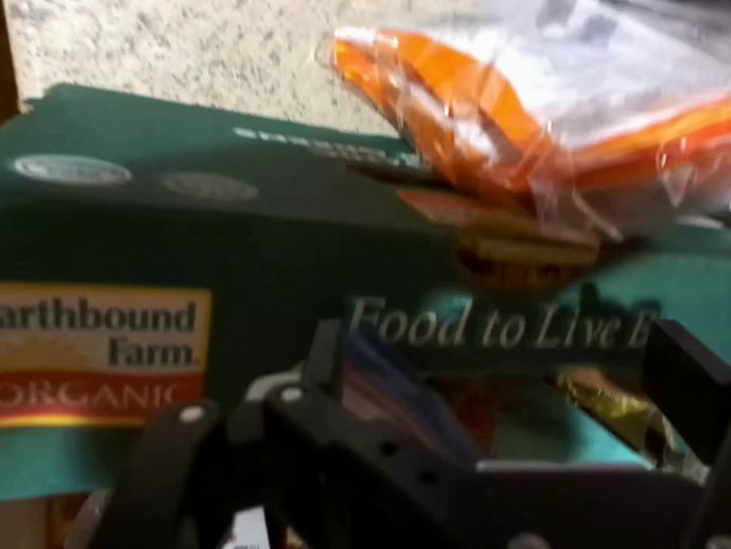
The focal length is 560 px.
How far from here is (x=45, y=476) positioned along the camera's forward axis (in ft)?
0.645

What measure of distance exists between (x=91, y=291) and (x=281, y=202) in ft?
0.224

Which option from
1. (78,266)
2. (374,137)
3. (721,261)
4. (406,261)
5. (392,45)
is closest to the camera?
(78,266)

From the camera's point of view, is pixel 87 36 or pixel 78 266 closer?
pixel 78 266

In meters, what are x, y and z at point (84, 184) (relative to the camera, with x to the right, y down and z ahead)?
(-0.089, -0.029, 0.182)

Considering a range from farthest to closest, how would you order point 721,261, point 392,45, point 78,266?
point 392,45
point 721,261
point 78,266

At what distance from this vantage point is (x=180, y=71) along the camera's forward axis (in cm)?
42.2

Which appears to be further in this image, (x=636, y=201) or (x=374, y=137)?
(x=374, y=137)

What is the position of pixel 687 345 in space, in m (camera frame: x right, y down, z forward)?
(0.080, 0.018, 0.136)

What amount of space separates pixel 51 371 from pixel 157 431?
0.101 metres

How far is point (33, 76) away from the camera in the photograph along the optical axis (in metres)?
0.393

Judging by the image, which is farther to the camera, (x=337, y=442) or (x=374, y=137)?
(x=374, y=137)

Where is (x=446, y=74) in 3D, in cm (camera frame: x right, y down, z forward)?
(4.3, -10.7, 29.6)

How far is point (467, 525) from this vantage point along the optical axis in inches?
2.84

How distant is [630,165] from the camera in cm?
21.8

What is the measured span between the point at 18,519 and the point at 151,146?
22.2cm

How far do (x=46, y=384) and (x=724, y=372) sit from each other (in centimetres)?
19.4

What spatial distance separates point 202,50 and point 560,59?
0.887ft

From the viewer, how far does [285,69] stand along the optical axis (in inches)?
17.29

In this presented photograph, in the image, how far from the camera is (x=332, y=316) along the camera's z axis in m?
0.205

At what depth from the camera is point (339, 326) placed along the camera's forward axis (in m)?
0.149

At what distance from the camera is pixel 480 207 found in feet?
0.828

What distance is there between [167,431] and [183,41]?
38.1 centimetres
